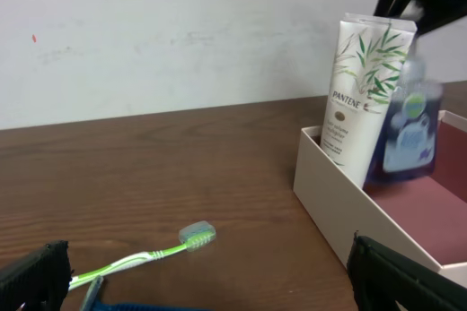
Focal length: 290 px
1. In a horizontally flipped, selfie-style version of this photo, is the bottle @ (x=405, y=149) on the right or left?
Left.
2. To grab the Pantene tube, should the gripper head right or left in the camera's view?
Right.
